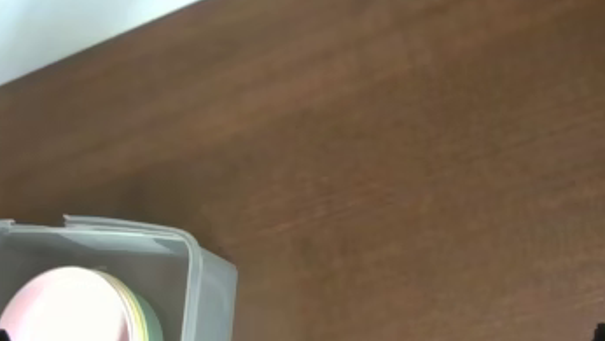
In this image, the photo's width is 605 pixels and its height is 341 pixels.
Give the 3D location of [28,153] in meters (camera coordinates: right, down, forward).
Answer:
(-0.271, -0.018, 0.554)

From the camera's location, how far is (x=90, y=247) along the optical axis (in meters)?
0.467

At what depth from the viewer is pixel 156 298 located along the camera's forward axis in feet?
1.541

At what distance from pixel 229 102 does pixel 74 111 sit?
167mm

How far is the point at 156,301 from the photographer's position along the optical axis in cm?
46.9

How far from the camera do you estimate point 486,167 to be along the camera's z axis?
0.425 meters

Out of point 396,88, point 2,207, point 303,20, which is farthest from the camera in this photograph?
point 2,207

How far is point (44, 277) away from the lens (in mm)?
421

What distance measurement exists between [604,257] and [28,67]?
0.551m

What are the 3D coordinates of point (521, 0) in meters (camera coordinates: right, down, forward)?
(0.176, -0.136, 0.452)

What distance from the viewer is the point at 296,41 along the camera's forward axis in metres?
0.502

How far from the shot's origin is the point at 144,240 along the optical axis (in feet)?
1.374

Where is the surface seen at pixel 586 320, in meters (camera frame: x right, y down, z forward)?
(0.187, 0.099, 0.379)

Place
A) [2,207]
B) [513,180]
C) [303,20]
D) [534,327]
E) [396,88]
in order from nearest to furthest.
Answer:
[534,327]
[513,180]
[396,88]
[303,20]
[2,207]

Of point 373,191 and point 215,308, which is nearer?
point 215,308

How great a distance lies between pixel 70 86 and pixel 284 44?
22.6 centimetres

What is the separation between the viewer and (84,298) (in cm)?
43.0

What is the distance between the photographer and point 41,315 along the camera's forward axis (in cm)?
42.9

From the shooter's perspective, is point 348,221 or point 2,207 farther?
point 2,207

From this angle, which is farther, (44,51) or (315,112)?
(44,51)

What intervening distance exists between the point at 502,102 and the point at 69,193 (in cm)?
39.0

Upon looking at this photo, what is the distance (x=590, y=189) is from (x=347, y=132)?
183 millimetres

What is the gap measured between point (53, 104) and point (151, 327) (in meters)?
0.270
